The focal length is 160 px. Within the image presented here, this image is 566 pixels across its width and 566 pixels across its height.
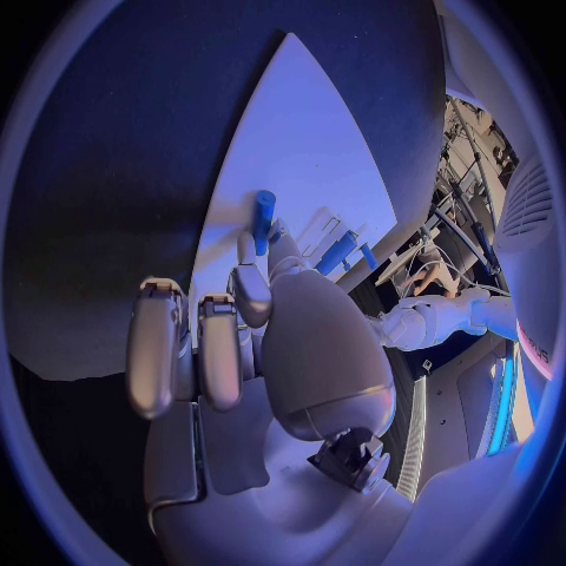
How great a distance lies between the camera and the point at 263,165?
0.094 m

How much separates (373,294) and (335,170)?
107.17 inches

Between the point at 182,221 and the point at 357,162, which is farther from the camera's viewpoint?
the point at 357,162

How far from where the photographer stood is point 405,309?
32.5 cm

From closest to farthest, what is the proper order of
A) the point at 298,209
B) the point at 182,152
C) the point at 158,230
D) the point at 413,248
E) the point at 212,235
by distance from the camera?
the point at 182,152, the point at 158,230, the point at 212,235, the point at 298,209, the point at 413,248

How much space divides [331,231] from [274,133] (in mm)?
116

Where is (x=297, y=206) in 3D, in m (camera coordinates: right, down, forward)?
(0.018, -0.055, 0.139)

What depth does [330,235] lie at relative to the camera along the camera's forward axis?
179 millimetres

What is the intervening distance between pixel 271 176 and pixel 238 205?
0.030m

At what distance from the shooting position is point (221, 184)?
0.091 metres

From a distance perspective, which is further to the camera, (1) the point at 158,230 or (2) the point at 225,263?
(2) the point at 225,263

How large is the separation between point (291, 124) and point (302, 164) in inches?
1.13

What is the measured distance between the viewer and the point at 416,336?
0.949 feet

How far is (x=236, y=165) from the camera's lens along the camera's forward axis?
0.086 meters

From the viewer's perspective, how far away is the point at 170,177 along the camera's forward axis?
0.240 feet

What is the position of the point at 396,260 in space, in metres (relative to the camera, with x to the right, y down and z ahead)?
(1.374, -0.209, 1.537)

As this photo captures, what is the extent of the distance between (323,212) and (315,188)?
3.5cm

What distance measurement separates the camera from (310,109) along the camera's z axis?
0.247ft

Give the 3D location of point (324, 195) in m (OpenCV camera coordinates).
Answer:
(0.045, -0.068, 0.141)

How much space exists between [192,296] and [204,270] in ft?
0.129

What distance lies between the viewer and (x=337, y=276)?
385mm

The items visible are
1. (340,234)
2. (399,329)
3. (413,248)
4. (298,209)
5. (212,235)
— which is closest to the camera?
(212,235)

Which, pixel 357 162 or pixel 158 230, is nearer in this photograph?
pixel 158 230
